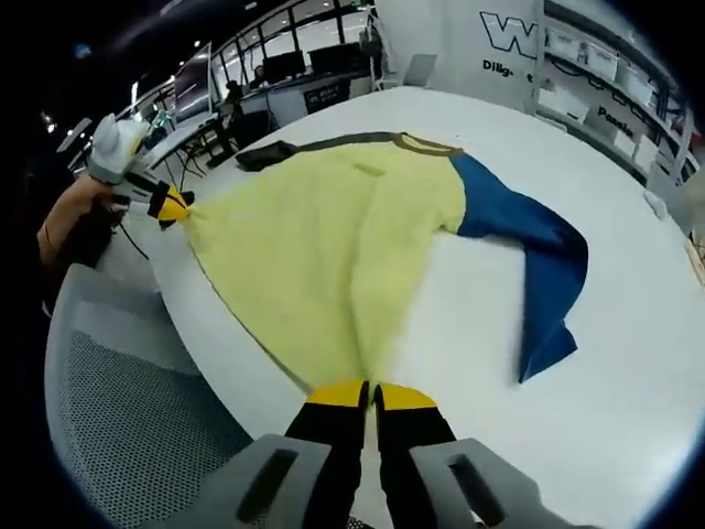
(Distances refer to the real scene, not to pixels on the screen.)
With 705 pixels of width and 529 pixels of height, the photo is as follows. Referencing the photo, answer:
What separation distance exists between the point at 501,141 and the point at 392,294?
1.727 feet

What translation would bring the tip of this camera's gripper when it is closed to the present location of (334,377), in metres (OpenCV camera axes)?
(-0.035, 0.024, 0.041)

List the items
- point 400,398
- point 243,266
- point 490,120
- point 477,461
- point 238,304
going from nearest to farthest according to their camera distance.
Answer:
1. point 477,461
2. point 400,398
3. point 238,304
4. point 243,266
5. point 490,120

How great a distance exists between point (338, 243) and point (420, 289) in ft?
0.33

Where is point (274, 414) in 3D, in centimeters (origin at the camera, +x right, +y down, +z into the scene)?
(-7.7, 11.8, 16.2)

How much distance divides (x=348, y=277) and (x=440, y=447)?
0.18 metres

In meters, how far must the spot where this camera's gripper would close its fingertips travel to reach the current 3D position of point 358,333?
0.06

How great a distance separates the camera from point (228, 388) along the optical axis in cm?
18.0

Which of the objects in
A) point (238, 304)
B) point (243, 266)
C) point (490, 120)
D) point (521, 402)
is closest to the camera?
point (521, 402)

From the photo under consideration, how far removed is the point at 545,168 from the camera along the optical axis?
1.115ft

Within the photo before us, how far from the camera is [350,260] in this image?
23.2 centimetres

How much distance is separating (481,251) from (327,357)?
193mm

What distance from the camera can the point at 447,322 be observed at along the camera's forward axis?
0.628 feet

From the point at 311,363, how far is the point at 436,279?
140 mm

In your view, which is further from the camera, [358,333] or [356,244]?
[356,244]

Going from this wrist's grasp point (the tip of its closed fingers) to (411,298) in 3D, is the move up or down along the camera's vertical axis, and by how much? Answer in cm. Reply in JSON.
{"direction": "up", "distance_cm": 3.5}

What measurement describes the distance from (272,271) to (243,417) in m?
0.16

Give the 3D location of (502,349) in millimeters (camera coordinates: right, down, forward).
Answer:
(117, 63, 165)

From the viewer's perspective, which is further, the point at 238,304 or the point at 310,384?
the point at 238,304

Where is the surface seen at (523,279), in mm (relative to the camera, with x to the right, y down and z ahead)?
(166, 3, 202)

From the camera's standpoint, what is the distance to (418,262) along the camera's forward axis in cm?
23.0

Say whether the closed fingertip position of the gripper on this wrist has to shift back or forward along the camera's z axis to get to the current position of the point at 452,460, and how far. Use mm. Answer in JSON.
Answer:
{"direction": "back", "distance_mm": 78}

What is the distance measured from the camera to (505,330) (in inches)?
6.90

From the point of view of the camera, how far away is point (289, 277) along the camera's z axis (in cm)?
23.6

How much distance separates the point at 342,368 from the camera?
17.3 centimetres

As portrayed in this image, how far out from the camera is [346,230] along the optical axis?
26.2 centimetres

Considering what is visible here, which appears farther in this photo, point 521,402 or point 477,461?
point 521,402
